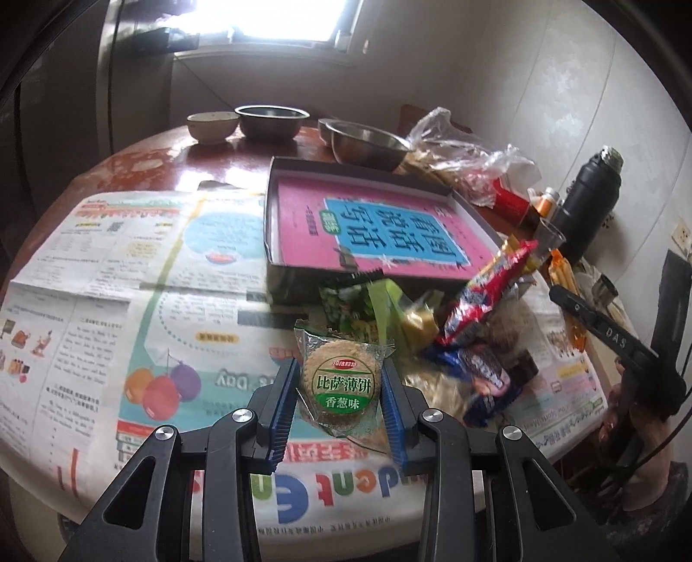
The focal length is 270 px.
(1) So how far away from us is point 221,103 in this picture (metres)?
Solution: The depth is 0.962 m.
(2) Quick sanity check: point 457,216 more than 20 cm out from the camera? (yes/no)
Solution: Yes
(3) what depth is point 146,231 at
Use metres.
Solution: Looks like 0.223 m.
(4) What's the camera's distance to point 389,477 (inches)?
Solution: The depth is 5.2 in.
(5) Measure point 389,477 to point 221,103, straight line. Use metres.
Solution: About 1.476 m, straight-line.
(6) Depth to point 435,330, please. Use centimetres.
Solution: Approximately 18.5 cm.
